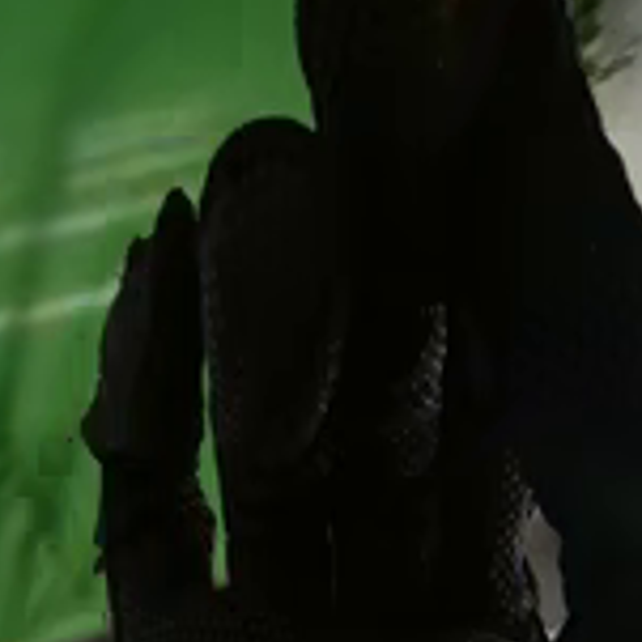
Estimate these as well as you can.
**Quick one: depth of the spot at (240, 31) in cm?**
116.7

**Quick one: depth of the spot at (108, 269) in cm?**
118.3

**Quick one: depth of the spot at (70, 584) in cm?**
129.6

